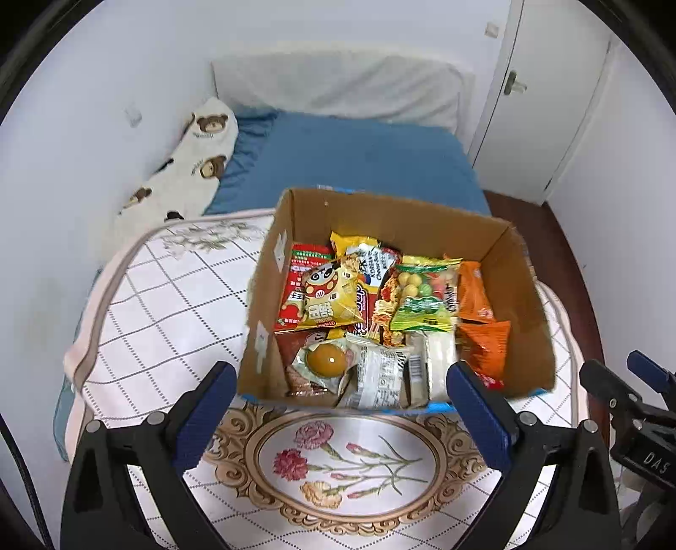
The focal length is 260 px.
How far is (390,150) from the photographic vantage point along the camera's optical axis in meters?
1.115

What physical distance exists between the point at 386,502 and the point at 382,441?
0.296 ft

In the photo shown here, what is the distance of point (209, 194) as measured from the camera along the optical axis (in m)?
0.922

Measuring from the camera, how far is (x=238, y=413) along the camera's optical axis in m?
0.264

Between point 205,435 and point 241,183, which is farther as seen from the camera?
point 241,183

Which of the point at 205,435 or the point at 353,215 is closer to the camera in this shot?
the point at 205,435

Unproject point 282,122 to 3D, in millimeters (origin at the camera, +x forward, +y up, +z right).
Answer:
(1212, 906, -317)

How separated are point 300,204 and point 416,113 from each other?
1.404 meters

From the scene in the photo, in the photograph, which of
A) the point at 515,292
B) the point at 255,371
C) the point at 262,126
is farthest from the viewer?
the point at 262,126

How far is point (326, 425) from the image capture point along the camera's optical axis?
10.89 inches

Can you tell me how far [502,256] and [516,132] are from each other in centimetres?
169.2

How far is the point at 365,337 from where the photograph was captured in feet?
0.963

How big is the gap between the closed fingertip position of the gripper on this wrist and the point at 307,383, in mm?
167

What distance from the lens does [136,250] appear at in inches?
13.26

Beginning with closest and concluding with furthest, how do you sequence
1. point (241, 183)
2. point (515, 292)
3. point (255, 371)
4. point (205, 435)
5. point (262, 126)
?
point (205, 435), point (255, 371), point (515, 292), point (241, 183), point (262, 126)

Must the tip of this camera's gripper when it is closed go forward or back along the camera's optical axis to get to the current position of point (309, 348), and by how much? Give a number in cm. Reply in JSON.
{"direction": "forward", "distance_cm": 14.4}

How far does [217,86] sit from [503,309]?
1.776 m

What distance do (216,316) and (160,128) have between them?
1.158 metres

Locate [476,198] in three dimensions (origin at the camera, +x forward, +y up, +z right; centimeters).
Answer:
(98.6, 38.9, 60.2)

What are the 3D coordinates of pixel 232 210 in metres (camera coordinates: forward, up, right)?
(0.896, 0.289, -0.409)

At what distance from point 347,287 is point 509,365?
0.823ft

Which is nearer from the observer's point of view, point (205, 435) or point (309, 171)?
point (205, 435)

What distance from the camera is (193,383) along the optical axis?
0.269m

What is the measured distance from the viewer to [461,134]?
4.565 ft

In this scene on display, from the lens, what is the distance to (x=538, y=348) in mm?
249

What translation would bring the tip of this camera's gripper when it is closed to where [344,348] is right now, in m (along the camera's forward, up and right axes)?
(0.152, -0.034, 0.005)

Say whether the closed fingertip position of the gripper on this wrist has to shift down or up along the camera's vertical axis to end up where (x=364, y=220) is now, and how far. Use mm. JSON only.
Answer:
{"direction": "up", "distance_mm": 125}
